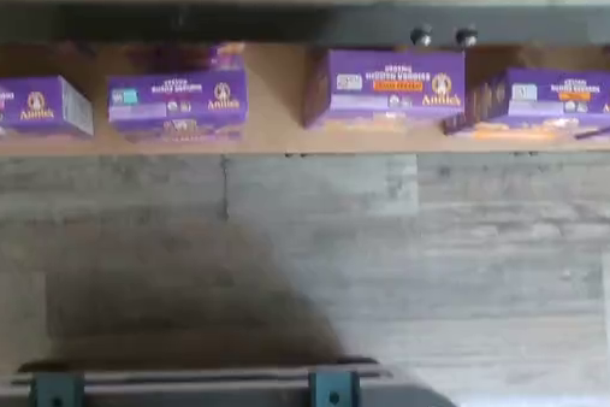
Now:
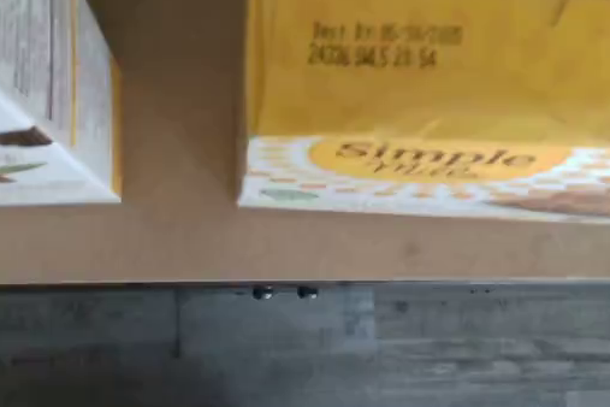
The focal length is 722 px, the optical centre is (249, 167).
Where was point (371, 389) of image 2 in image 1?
[412, 250]
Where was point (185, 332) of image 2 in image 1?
[232, 195]
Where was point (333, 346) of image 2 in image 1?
[377, 209]
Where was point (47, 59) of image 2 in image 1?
out of view
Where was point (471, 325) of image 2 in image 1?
[512, 190]
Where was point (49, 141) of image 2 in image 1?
out of view
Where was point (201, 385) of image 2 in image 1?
[247, 245]
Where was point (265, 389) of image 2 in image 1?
[309, 249]
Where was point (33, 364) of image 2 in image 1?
[82, 224]
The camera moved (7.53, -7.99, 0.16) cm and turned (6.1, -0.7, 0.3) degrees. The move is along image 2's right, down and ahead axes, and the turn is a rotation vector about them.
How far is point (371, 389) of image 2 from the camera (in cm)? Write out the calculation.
In image 1: (412, 250)
Lens distortion: small
With the camera's turn undone = (412, 250) rotated by (-6.1, 0.7, -0.3) degrees = (425, 329)
Disparity in y = 329 - 389 = -60 px
Pixels from centre = 329 - 167 = 162 px
Depth = (focal length * move down - pixels from centre * move ahead) / disparity = (722 * (-7.99) - 162 * 0.16) / (-60) = (-5768.78 - 25.92) / (-60) = -5794.7 / (-60) = 96.6 cm
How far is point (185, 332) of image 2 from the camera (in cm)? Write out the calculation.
In image 1: (232, 195)
Lens distortion: small
With the camera's turn undone = (232, 195) rotated by (-6.1, 0.7, -0.3) degrees = (241, 273)
Disparity in y = 273 - 332 = -59 px
Pixels from centre = 273 - 167 = 106 px
Depth = (focal length * move down - pixels from centre * move ahead) / disparity = (722 * (-7.99) - 106 * 0.16) / (-59) = (-5768.78 - 16.96) / (-59) = -5785.74 / (-59) = 98.1 cm
